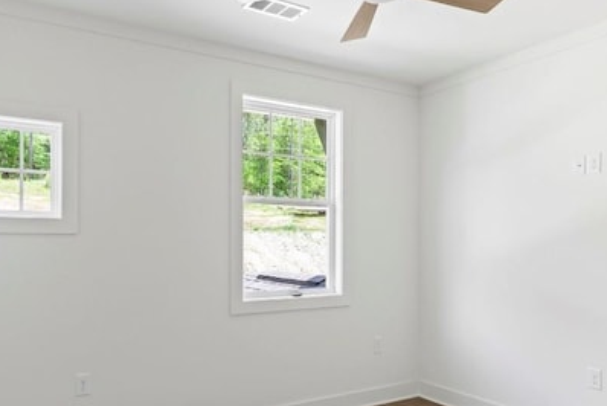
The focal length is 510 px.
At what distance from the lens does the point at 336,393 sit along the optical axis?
386 cm

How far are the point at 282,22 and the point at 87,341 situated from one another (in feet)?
7.32

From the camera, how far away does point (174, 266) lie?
3.27 meters

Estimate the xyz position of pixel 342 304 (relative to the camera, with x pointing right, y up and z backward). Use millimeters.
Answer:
(304, -799, -3970)

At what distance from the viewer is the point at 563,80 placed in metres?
3.40

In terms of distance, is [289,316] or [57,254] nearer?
[57,254]

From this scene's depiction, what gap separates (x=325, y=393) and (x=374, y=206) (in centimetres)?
153

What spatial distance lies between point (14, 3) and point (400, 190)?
9.83ft

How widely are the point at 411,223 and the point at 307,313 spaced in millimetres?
1289

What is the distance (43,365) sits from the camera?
282 cm

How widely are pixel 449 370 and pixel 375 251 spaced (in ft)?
3.70

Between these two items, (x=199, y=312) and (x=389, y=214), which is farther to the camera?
(x=389, y=214)

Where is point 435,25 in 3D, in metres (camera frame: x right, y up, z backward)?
(0.81, 1.08, -3.26)

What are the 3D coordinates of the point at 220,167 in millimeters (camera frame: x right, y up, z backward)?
(-563, 235, -3501)

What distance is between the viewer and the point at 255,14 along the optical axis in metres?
3.10

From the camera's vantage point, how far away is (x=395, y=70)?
13.5ft

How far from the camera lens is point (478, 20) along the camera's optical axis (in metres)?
3.19

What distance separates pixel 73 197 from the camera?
2974mm

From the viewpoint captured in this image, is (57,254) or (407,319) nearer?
(57,254)

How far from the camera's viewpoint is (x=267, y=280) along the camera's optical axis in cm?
381

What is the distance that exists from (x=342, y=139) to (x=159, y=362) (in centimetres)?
214
